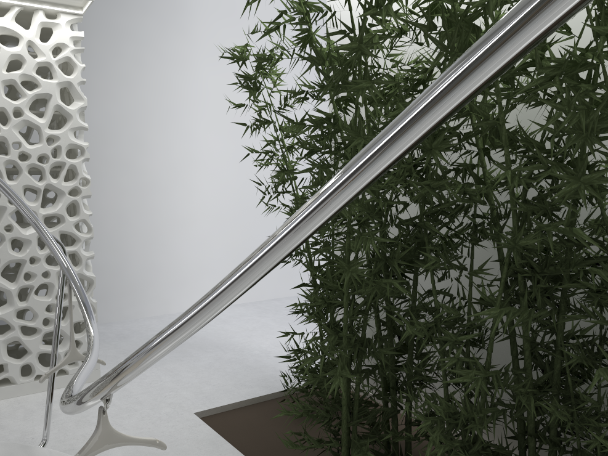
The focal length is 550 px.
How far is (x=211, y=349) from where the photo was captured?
5.63 m

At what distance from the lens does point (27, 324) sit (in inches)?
174

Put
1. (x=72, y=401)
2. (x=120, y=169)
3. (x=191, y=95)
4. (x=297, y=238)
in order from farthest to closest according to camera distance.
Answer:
(x=191, y=95) > (x=120, y=169) > (x=72, y=401) > (x=297, y=238)

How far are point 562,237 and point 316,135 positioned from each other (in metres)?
1.55

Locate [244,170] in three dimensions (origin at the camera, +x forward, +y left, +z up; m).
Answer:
(7.98, 0.87, 0.84)

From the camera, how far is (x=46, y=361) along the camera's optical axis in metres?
5.02

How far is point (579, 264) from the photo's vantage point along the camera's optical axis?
2318 mm

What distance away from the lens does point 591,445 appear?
2146 mm

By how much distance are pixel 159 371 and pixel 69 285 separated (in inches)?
76.4

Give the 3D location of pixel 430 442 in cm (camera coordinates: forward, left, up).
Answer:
(238, -55, -93)

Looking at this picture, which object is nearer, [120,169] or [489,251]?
[489,251]

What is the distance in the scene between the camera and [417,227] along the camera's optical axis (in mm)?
2699

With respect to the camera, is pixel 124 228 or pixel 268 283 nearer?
pixel 124 228

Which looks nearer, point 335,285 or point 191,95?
point 335,285

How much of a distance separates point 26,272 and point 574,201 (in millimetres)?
4026

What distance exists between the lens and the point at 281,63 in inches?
325

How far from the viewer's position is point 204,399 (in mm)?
4256

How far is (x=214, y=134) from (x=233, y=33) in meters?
1.49

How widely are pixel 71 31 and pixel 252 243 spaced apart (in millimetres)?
4175

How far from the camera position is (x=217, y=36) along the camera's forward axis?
7.68 meters

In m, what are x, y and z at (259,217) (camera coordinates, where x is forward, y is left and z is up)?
(8.15, 0.66, 0.15)

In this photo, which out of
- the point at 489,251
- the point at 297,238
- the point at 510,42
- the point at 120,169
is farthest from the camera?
the point at 120,169

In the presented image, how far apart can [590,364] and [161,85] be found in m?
6.37
